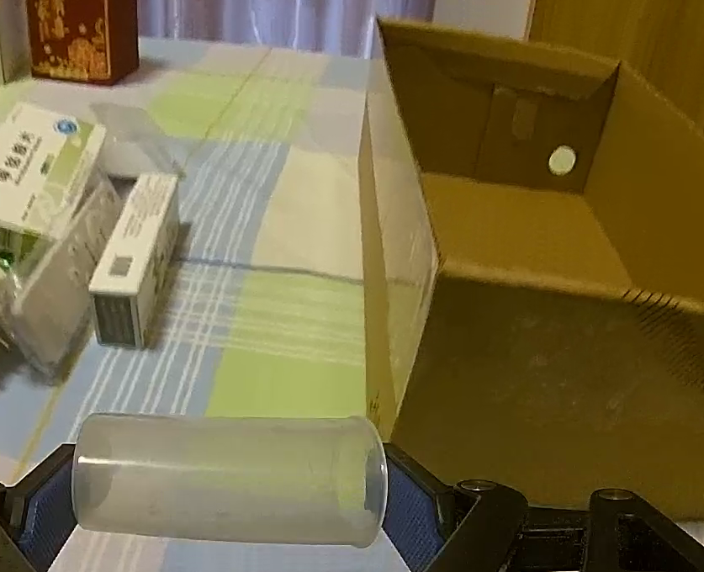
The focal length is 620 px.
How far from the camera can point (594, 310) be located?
7.77 inches

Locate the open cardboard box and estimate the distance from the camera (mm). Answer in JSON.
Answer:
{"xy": [609, 262], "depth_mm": 468}

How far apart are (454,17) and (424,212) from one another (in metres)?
1.13

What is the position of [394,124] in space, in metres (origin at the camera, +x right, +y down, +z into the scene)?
(0.022, -0.078, 0.301)

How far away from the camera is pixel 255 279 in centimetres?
38.7

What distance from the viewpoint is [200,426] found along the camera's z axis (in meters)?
0.13

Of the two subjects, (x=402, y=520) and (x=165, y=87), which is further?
(x=165, y=87)

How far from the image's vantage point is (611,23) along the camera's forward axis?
0.72 m

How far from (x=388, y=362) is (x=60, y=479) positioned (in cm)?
17.2

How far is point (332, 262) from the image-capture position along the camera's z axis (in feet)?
1.35

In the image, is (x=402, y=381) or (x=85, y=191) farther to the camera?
(x=85, y=191)

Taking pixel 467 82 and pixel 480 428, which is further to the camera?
pixel 467 82

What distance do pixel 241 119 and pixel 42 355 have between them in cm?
34.9

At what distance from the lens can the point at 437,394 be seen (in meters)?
0.22

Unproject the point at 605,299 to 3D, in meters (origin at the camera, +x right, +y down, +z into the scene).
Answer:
(0.083, 0.004, 0.194)

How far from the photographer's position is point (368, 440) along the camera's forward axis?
0.13 meters

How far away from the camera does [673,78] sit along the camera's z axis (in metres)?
0.76

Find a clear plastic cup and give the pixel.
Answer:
[230,476]

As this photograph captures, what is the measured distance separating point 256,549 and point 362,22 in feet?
4.95
